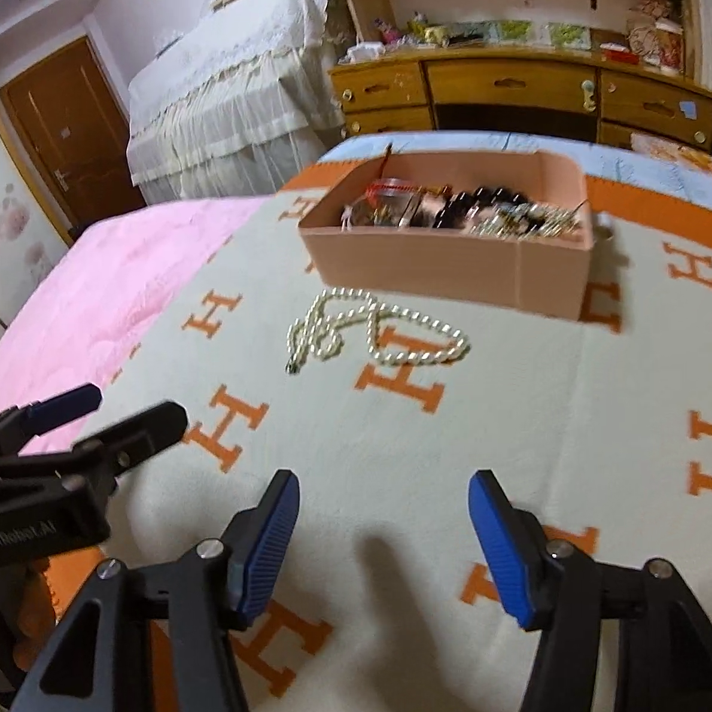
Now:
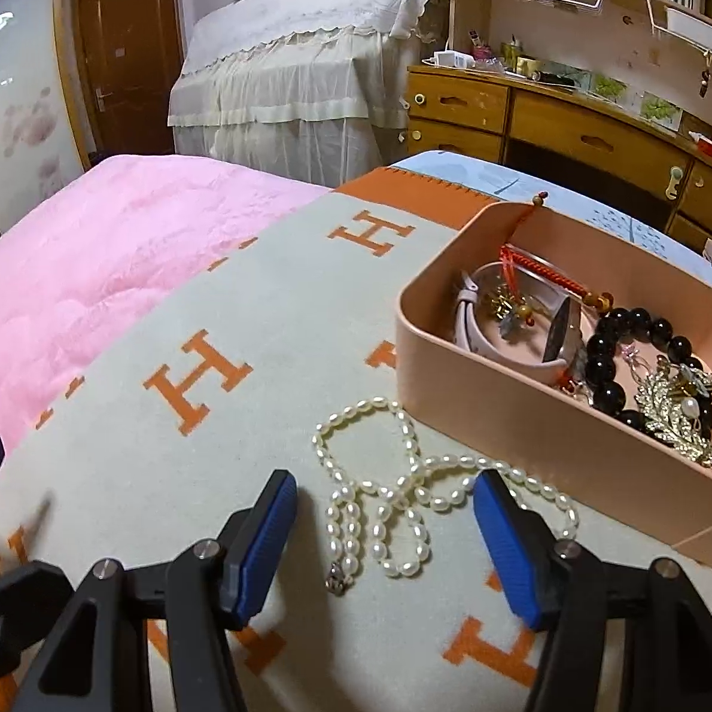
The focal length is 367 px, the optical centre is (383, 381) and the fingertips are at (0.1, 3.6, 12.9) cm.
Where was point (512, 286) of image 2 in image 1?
[378, 205]
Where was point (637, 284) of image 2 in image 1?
[480, 174]
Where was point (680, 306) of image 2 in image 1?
[516, 176]
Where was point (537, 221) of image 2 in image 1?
[394, 163]
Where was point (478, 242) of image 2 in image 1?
[357, 189]
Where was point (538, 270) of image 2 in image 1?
[389, 189]
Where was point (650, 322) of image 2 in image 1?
[492, 193]
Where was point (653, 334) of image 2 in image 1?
[496, 199]
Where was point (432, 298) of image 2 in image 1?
[324, 221]
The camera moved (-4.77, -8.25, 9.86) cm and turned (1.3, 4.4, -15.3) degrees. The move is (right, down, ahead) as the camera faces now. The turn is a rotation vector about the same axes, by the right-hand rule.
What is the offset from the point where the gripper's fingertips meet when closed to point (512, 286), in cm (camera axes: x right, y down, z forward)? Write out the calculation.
In image 1: (378, 205)
Lens distortion: large, but it has little effect on this depth
With the camera's turn undone = (378, 205) rotated by (-1.3, -4.4, 15.3) degrees = (395, 216)
Disparity in x = 395 - 512 = -117 px
Pixels from centre = 395 - 383 = 12 px
Depth = (focal length * move right - pixels from centre * move ahead) / disparity = (367 * (-4.77) - 12 * 9.86) / (-117) = (-1750.59 - 118.32) / (-117) = -1868.91 / (-117) = 16.0 cm
Right of the camera: about 6.0 cm
Down from the camera: about -4.4 cm
Offset = (right, down, depth) - fingertips = (6.0, -4.4, 16.0) - (0.1, 3.6, 12.9) = (5.9, -8.0, 3.1) cm
Would the fingertips close on that exact spot? no
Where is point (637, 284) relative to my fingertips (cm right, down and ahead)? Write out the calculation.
In image 1: (480, 174)
Lens distortion: too large to triangulate
Estimated depth: about 16.1 cm
Right of the camera: about 13.9 cm
Down from the camera: about -5.4 cm
Offset = (right, down, depth) - fingertips = (13.9, -5.4, 16.1) - (0.1, 3.6, 12.9) = (13.8, -9.0, 3.2) cm
Would the fingertips close on that exact spot? no
